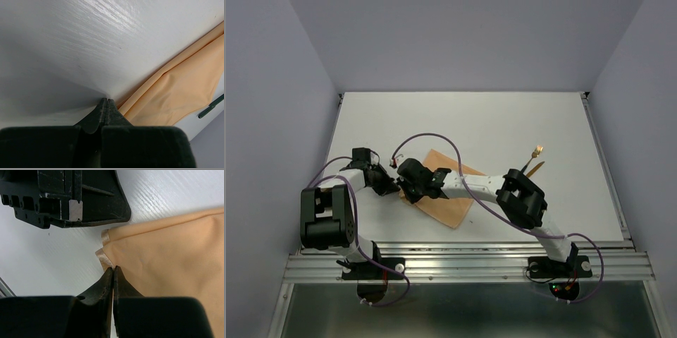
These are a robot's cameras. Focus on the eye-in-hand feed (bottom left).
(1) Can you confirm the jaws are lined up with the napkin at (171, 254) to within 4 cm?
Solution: no
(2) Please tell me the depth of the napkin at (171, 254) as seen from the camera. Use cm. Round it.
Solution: 16
